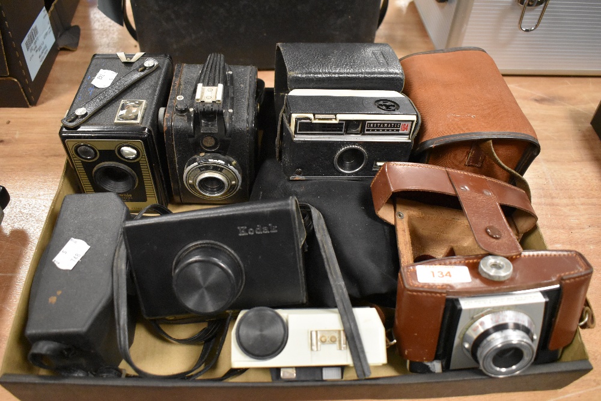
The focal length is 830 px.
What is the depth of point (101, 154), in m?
0.688
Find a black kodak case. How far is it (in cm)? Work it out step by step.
Pixel: (78, 288)
Edges: (66, 368), (94, 193)
Size in pixels = √((94 - 66)² + (368 - 193)²) = 177 px
Actual size ≈ 12.9 cm
Distance = focal length · actual size / size in pixels = 830 · 12.9 / 177 = 60.5 cm
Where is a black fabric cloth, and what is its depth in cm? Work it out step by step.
Pixel: (345, 234)
Edges: (273, 159), (395, 301)
Size in pixels = √((395 - 273)² + (301 - 159)²) = 187 px
Actual size ≈ 14.9 cm
Distance = focal length · actual size / size in pixels = 830 · 14.9 / 187 = 66.1 cm
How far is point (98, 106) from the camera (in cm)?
68.9
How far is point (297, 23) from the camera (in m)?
0.840
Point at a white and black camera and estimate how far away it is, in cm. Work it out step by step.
Pixel: (303, 340)
Edges: (231, 341), (385, 339)
Size in pixels = √((385 - 231)² + (341 - 339)²) = 154 px
Actual size ≈ 10.9 cm
Distance = focal length · actual size / size in pixels = 830 · 10.9 / 154 = 58.7 cm
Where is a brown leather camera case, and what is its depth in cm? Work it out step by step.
Pixel: (524, 278)
Edges: (396, 314), (591, 274)
Size in pixels = √((591 - 396)² + (314 - 274)²) = 199 px
Actual size ≈ 14.0 cm
Distance = focal length · actual size / size in pixels = 830 · 14.0 / 199 = 58.4 cm
